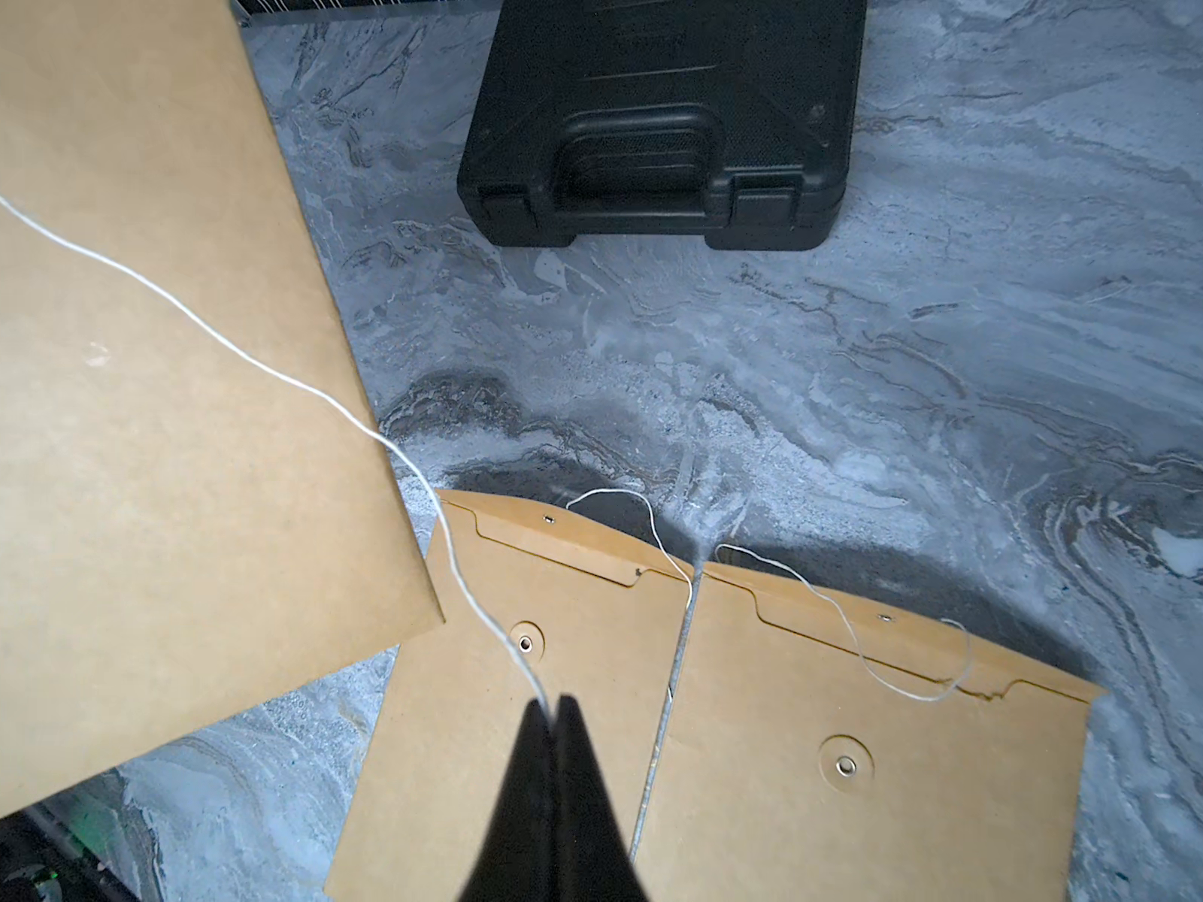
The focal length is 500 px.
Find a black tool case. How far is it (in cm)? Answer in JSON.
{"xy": [665, 117], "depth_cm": 29.4}
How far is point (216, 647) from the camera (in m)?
0.150
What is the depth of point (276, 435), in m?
0.148
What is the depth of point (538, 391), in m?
0.350
